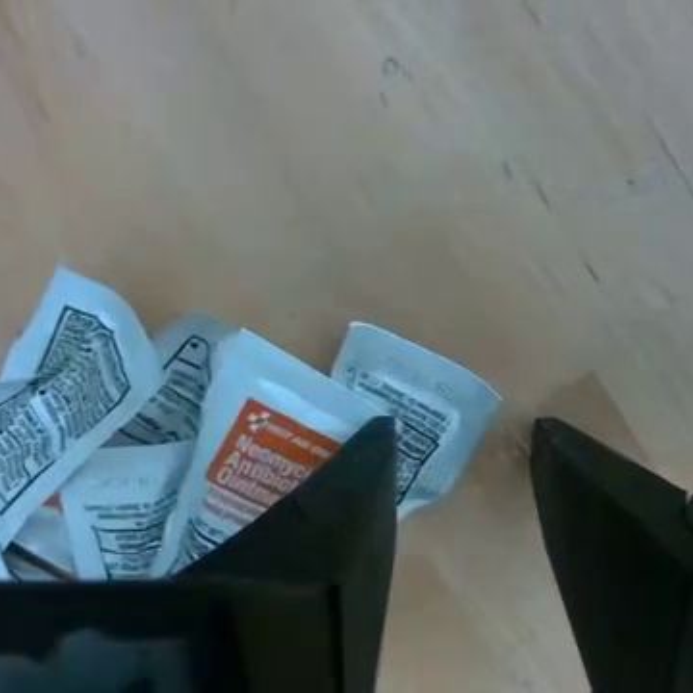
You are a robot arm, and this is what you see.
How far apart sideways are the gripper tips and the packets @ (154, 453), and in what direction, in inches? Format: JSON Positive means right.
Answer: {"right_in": -2.1}
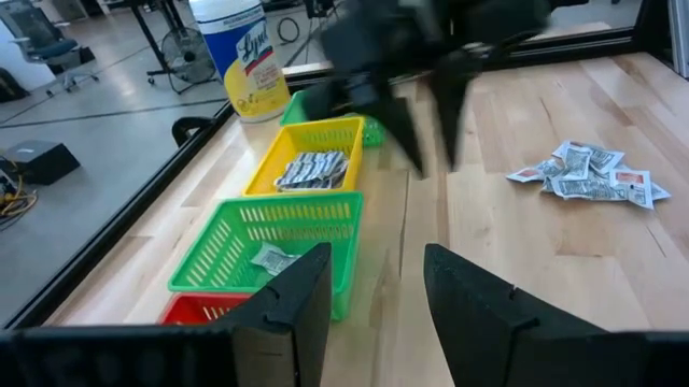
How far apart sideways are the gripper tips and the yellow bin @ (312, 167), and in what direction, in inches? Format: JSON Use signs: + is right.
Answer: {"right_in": -2.1}
